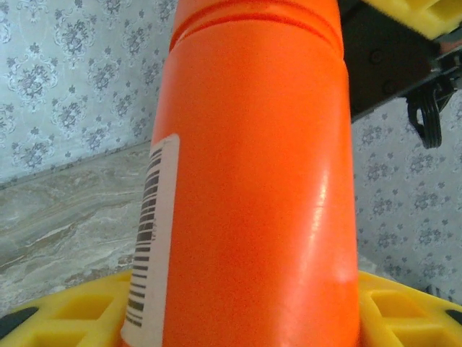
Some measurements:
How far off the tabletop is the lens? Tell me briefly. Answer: The camera is at 0.375 metres.
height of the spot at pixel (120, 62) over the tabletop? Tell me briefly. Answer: Its height is 0.190 metres.
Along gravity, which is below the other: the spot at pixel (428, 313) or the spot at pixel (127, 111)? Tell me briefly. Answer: It's the spot at pixel (127, 111).
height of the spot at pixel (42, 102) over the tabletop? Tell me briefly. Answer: It's 0.129 metres up.
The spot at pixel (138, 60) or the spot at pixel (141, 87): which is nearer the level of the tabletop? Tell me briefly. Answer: It's the spot at pixel (141, 87).
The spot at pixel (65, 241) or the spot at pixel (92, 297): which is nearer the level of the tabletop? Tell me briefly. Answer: The spot at pixel (65, 241) is lower.
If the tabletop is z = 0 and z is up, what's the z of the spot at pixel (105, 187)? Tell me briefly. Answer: Its height is 0.000 metres.
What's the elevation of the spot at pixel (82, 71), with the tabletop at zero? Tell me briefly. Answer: It's 0.175 metres up.
